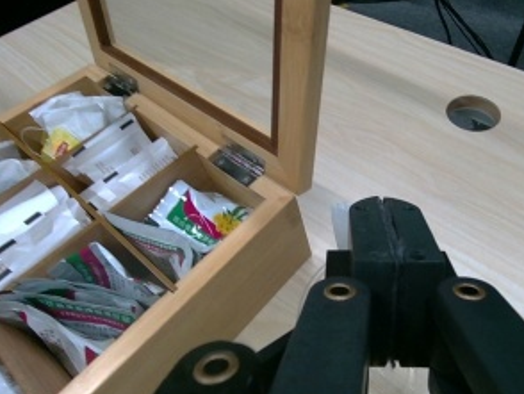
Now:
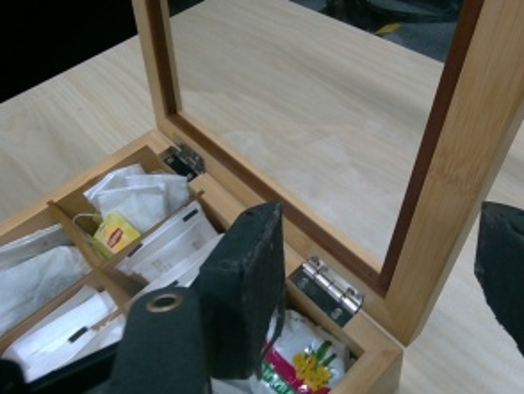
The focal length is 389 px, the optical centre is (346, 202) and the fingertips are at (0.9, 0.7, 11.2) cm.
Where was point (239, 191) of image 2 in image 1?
[168, 102]
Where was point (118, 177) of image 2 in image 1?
[61, 100]
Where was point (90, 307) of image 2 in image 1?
[41, 199]
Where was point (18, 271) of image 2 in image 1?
out of view
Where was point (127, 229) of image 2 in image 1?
[72, 141]
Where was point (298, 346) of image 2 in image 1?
[218, 209]
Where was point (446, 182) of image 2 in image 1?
[292, 35]
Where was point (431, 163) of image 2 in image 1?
[282, 24]
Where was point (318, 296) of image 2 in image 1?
[232, 170]
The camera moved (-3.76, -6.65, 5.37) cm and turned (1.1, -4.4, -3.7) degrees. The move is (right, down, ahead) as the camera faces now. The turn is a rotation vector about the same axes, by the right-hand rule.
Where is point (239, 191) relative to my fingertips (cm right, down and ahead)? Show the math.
Match in image 1: (168, 102)
Lens distortion: small
With the camera's turn undone = (168, 102) rotated by (-1.1, 4.4, 3.7) degrees = (210, 103)
Shift in y = 103 - 191 = -88 px
Pixels from centre = 103 - 202 = -99 px
Depth = (focal length · move down - pixels from centre · move ahead) / shift = (389 · (-6.65) - (-99) · 5.37) / (-88) = (-2586.85 - (-531.63)) / (-88) = -2055.22 / (-88) = 23.4 cm
Right of the camera = (x - centre x) · depth / focal length = (239 - 346) · 23.4 / 389 = -6.4 cm
Down from the camera = (y - centre y) · depth / focal length = (191 - 202) · 23.4 / 389 = -0.7 cm
From the fingertips = (right, down, depth) - fingertips = (-6.4, -0.7, 23.4) - (0.9, 0.7, 11.2) = (-7.3, -1.4, 12.2) cm
Between the fingers? no
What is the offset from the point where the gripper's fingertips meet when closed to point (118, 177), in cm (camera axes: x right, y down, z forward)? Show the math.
Match in image 1: (61, 100)
Lens distortion: small
With the camera's turn undone = (61, 100) rotated by (-1.1, 4.4, 3.7) degrees = (112, 97)
Shift in y = 97 - 177 = -80 px
Pixels from centre = 97 - 202 = -105 px
Depth = (focal length · move down - pixels from centre · move ahead) / shift = (389 · (-6.65) - (-105) · 5.37) / (-80) = (-2586.85 - (-563.85)) / (-80) = -2023 / (-80) = 25.3 cm
Right of the camera = (x - centre x) · depth / focal length = (118 - 346) · 25.3 / 389 = -14.8 cm
Down from the camera = (y - centre y) · depth / focal length = (177 - 202) · 25.3 / 389 = -1.6 cm
From the fingertips = (right, down, depth) - fingertips = (-14.8, -1.6, 25.3) - (0.9, 0.7, 11.2) = (-15.7, -2.3, 14.1) cm
Between the fingers? no
